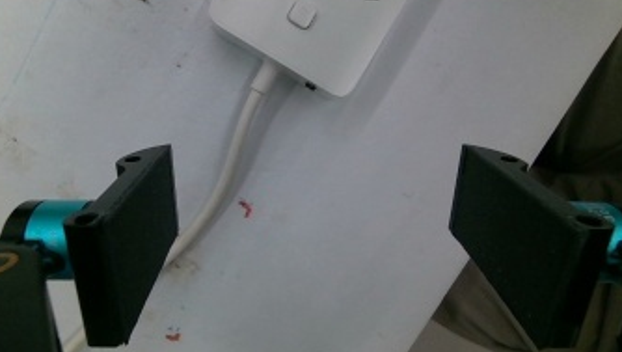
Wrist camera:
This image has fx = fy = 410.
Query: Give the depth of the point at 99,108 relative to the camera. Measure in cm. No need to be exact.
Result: 22 centimetres
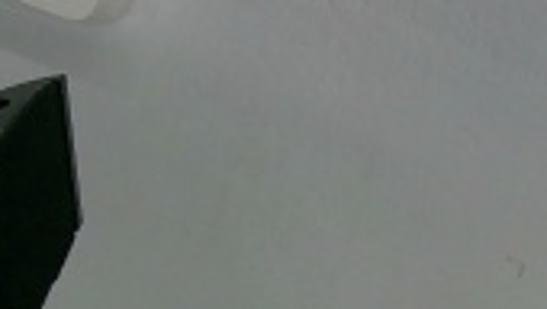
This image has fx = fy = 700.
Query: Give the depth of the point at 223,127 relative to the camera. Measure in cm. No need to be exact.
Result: 26 centimetres
